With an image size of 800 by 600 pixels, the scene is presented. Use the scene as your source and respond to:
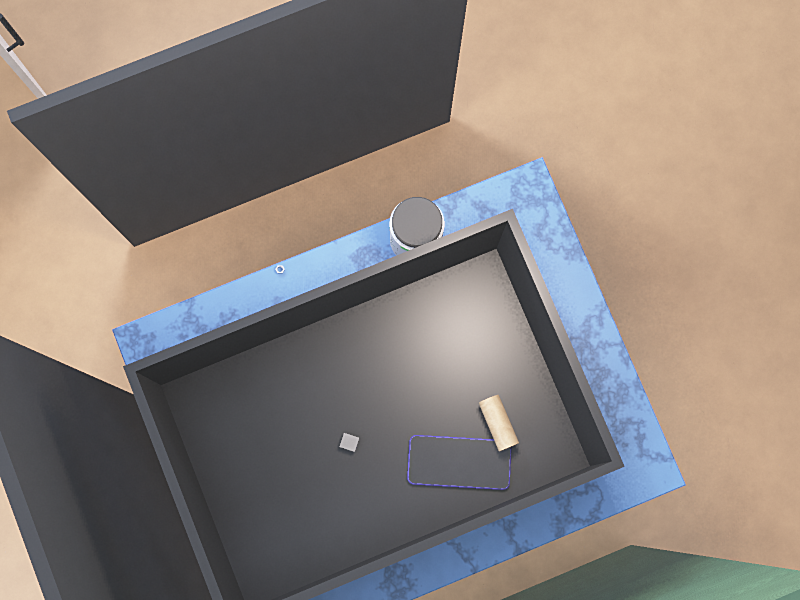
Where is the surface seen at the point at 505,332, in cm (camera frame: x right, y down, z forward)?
(16.7, 5.1, 215.7)

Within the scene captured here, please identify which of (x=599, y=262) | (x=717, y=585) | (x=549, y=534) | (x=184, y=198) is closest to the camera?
(x=717, y=585)

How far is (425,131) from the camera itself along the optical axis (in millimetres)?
3086

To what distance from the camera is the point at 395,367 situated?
2.148 m

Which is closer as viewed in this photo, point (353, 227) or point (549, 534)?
point (549, 534)

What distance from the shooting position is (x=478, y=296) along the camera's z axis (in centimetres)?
216.6

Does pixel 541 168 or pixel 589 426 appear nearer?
pixel 589 426

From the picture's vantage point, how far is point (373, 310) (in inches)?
85.10

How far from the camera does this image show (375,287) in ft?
6.774

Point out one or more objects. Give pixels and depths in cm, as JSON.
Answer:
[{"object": "phone", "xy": [458, 462], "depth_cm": 211.8}, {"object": "cylinder", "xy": [498, 422], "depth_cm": 209.4}]

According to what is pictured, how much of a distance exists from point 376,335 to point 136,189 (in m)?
0.727

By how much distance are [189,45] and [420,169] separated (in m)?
1.061

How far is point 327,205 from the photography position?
3059mm

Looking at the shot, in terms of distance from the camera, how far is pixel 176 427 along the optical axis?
2121 millimetres

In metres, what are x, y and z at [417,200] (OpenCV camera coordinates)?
(0.026, -0.149, 2.047)

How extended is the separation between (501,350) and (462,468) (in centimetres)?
19.6

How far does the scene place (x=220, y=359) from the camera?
83.96 inches

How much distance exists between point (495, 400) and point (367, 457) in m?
0.219
